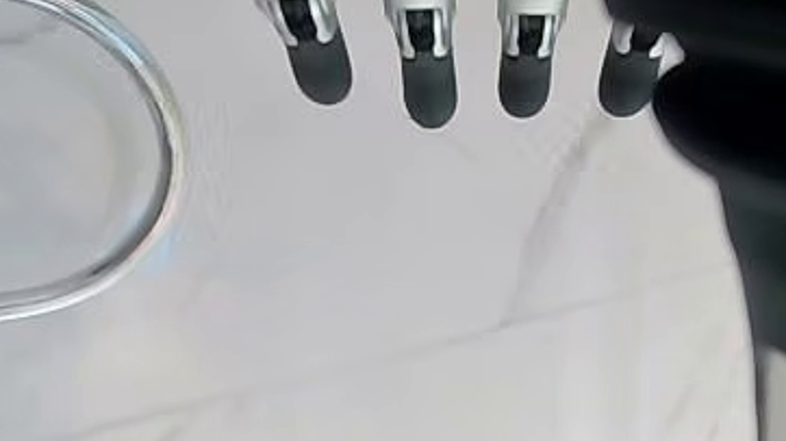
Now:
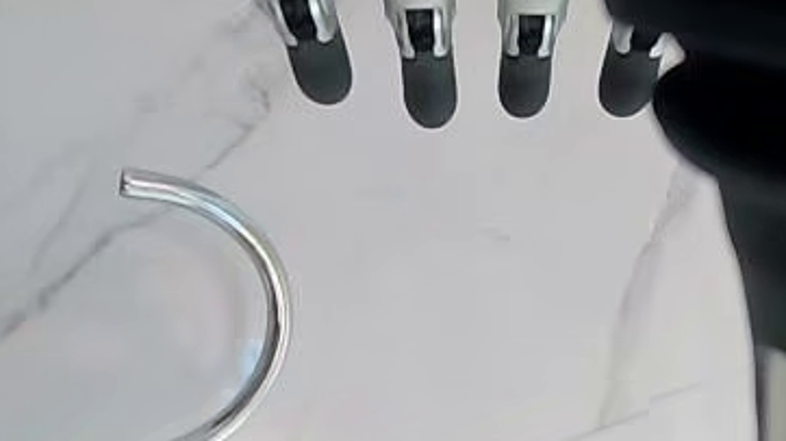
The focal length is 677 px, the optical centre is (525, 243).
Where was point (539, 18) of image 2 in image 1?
on the gripper
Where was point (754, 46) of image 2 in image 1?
on the gripper
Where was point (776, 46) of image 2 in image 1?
on the gripper
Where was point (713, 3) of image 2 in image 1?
on the gripper
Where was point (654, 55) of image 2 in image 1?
on the gripper
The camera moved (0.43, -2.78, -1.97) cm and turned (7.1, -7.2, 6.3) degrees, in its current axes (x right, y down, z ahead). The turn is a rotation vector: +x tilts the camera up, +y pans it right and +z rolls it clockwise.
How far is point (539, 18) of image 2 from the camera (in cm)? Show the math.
In image 1: it moves with the camera, so can't triangulate
Depth by eye: about 14.9 cm
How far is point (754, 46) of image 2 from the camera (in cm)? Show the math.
In image 1: it moves with the camera, so can't triangulate
Depth by eye: about 6.0 cm
